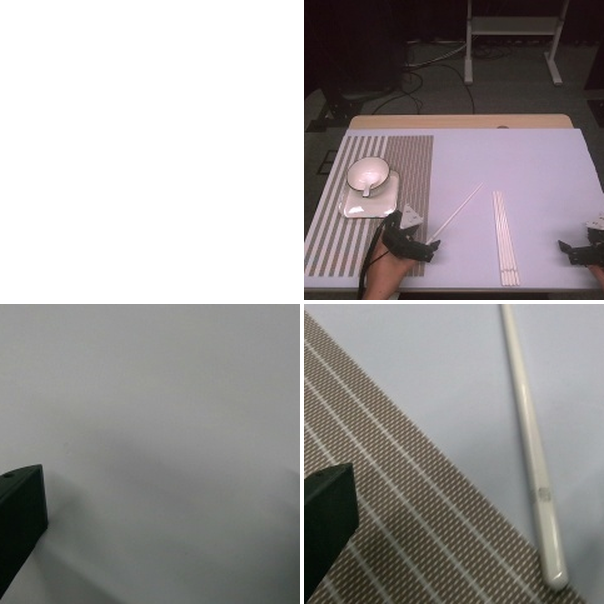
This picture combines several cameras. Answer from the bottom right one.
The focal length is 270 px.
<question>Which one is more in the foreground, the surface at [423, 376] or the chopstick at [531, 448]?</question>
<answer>chopstick at [531, 448]</answer>
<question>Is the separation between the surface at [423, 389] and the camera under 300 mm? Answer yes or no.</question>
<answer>Yes</answer>
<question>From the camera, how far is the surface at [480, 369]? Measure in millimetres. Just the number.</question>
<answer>143</answer>
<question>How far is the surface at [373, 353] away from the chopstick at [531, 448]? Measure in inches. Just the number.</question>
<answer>3.9</answer>
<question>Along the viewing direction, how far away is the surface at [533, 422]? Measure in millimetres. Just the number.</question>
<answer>126</answer>
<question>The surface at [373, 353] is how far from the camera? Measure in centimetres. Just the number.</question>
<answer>15.1</answer>
